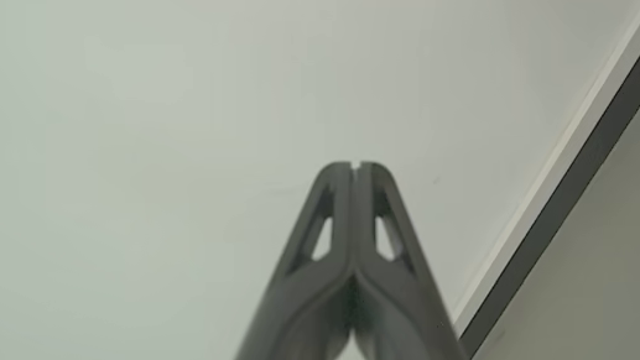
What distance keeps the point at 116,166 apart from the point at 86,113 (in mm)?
73

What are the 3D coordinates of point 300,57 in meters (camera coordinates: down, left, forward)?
(-0.136, 0.023, 0.663)

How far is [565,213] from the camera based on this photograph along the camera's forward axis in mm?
800

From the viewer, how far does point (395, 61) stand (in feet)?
2.20

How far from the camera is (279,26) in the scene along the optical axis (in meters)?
0.64

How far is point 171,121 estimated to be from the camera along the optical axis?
69.9 cm

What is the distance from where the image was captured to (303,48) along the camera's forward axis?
65.9cm

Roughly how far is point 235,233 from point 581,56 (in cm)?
47.7

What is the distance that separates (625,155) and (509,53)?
0.21 m

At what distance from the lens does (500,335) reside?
0.89m

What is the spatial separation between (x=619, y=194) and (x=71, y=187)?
2.183 ft

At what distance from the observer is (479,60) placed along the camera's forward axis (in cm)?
67.6

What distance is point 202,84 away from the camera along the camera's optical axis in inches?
26.57

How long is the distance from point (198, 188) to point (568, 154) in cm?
46.2

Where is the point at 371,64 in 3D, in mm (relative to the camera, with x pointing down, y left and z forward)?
(-131, -57, 673)

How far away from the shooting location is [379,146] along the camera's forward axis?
2.394 ft

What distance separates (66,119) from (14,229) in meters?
0.17

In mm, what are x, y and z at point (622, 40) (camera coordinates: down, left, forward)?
(-163, -350, 670)
